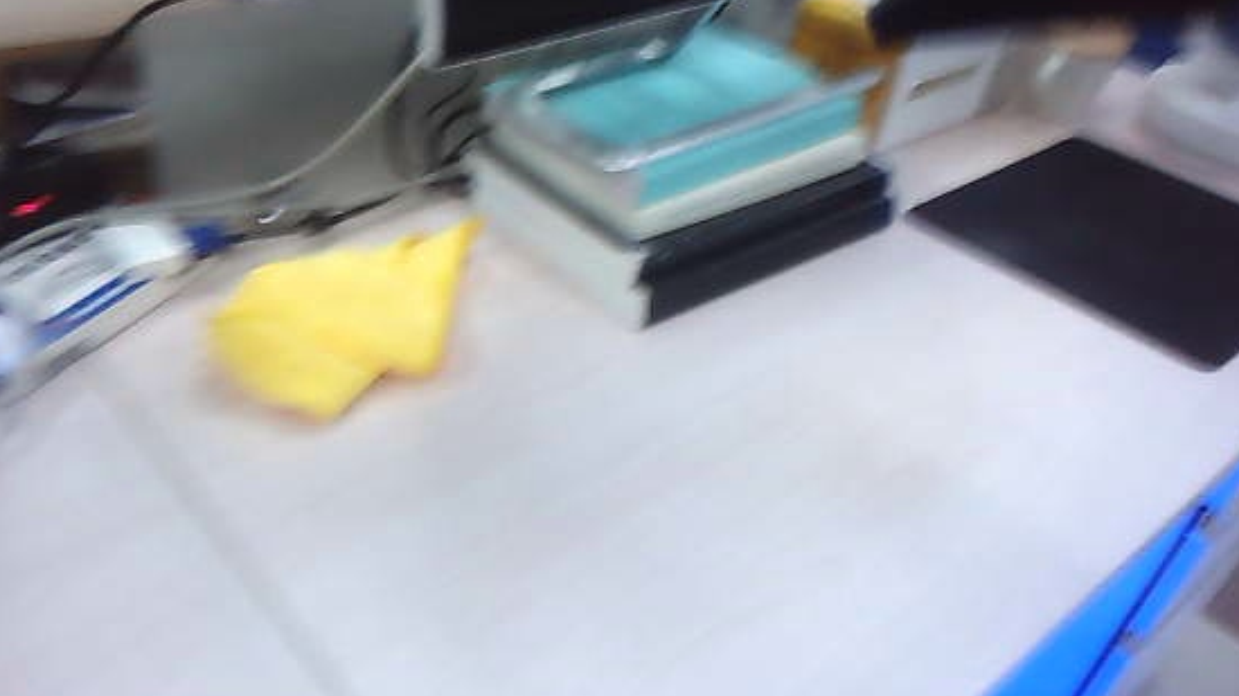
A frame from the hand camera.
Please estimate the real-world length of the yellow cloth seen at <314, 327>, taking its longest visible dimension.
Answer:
15.4 cm end to end.
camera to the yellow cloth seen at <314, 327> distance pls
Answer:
Maybe 63.0 cm.
